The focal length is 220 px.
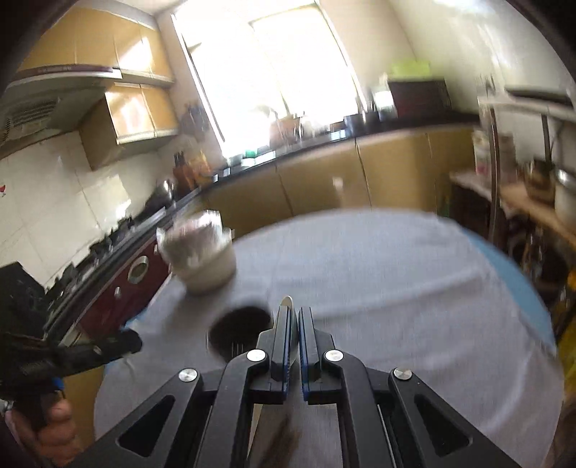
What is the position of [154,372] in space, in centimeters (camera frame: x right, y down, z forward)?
(-25.9, 22.3, 31.4)

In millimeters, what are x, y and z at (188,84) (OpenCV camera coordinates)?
(-820, -1342, 1225)

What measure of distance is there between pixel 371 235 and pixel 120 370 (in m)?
0.654

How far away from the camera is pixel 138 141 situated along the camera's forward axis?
0.992m

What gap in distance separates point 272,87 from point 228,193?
0.969 meters

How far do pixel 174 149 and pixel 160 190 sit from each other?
0.492 metres

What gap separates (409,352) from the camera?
22.1 cm

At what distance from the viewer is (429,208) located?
1101 mm

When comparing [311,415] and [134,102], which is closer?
[311,415]

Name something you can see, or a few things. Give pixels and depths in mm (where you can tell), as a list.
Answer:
- wrapped white tub (198, 252): 444 mm
- dark utensil holder (239, 333)

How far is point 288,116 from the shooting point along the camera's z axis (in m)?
1.444

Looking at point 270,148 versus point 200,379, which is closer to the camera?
point 200,379

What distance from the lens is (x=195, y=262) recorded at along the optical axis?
43.6cm

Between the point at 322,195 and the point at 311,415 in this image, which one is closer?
the point at 311,415

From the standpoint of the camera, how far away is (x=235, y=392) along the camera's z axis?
6.0 cm

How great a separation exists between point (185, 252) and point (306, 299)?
10.75 inches

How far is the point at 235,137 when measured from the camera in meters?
1.539

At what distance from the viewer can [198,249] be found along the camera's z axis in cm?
44.5
